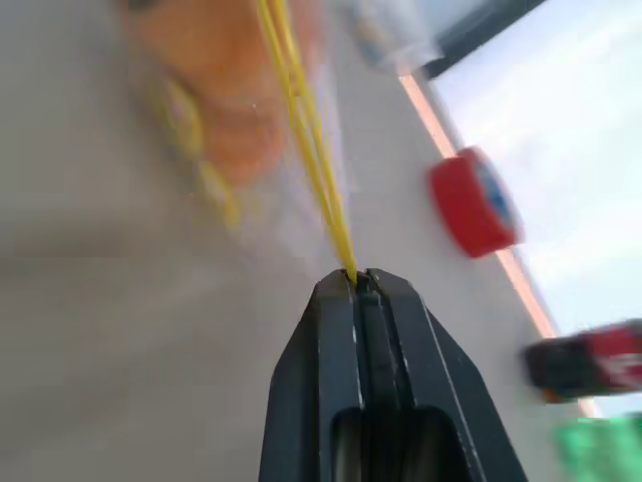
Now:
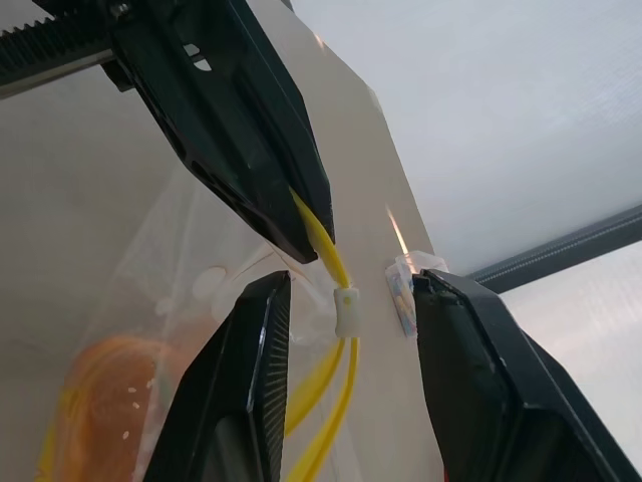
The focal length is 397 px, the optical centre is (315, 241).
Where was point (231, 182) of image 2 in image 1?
moved
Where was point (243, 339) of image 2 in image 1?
on the gripper
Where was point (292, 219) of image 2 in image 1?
moved
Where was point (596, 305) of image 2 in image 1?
[578, 33]
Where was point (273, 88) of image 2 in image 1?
moved
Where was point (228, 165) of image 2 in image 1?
moved
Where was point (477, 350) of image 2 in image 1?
on the gripper
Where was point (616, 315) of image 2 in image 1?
[600, 38]
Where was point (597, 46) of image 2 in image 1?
out of view
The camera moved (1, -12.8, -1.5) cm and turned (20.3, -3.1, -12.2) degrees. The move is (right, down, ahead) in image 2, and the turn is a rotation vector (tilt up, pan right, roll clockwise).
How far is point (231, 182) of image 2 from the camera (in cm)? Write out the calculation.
Match in image 1: it moved, so can't triangulate
Estimated depth ~ 9.3 cm
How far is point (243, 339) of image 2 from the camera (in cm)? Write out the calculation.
Match in image 1: it moves with the camera, so can't triangulate
Estimated depth ~ 6.9 cm
